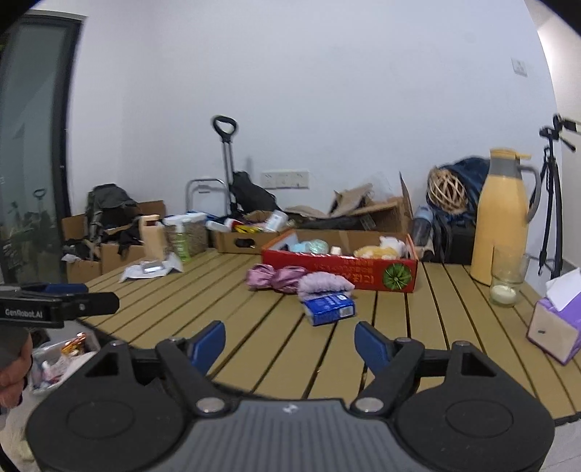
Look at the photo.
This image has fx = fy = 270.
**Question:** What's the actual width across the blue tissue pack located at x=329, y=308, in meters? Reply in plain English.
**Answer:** The physical width of the blue tissue pack located at x=329, y=308 comes out to 0.048 meters.

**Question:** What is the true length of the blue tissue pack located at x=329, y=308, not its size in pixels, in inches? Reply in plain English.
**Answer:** Tip to tip, the blue tissue pack located at x=329, y=308 measures about 3.2 inches.

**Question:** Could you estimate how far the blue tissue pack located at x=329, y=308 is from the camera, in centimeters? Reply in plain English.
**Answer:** The depth of the blue tissue pack located at x=329, y=308 is 42.9 centimeters.

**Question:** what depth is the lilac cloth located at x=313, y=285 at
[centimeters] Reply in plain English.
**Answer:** The estimated depth of the lilac cloth located at x=313, y=285 from the camera is 48.8 centimeters.

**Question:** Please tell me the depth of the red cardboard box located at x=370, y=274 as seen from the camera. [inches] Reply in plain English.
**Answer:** From where the picture was taken, the red cardboard box located at x=370, y=274 is about 20.6 inches away.

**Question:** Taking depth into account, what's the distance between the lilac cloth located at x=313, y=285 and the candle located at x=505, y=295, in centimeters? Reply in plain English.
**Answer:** The distance from the lilac cloth located at x=313, y=285 to the candle located at x=505, y=295 is 38.8 centimeters.

